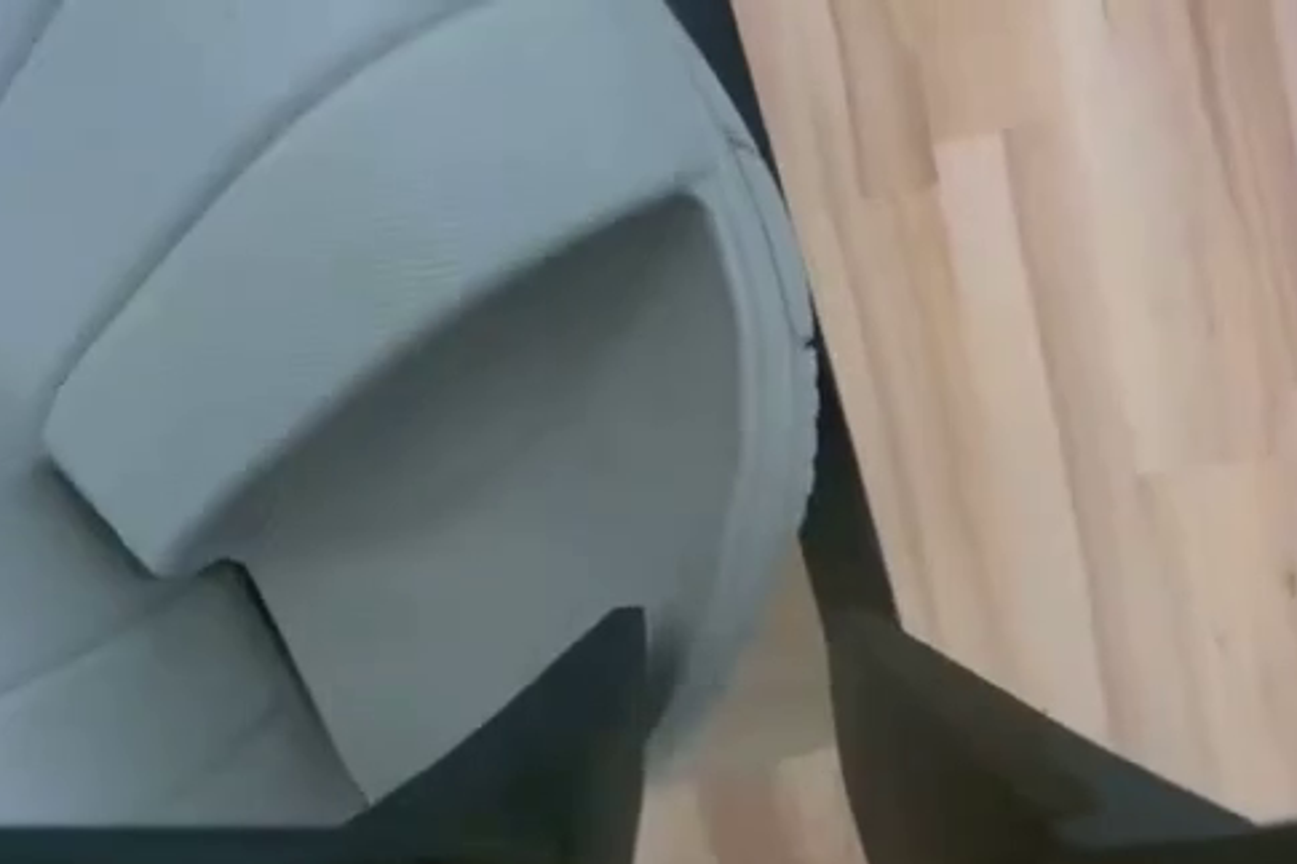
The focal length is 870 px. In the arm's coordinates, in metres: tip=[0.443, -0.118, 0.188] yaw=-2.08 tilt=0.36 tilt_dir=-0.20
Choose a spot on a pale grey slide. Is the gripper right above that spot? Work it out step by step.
Pale grey slide: pixel (314, 303)
Going straight down, the gripper lands at: (750, 633)
Offset right in the image ≈ -0.047 m
Offset up in the image ≈ 0.038 m
Image right, in the arm's axes = (cos(yaw), sin(yaw)) = (cos(-2.08), sin(-2.08)) = (-0.487, -0.873)
Image up, in the arm's axes = (-sin(yaw), cos(yaw)) = (0.873, -0.487)
Move = offset right × image right + offset up × image up = -0.047 × (-0.487, -0.873) + 0.038 × (0.873, -0.487) = (0.056, 0.023) m
Goal = tip + move = (0.443, -0.118) + (0.056, 0.023) = (0.499, -0.095) m
Distance to move = √(0.056² + 0.023²) = 0.061 m
Lined up (within 0.02 m)? 0.061 ≥ 0.02, so no
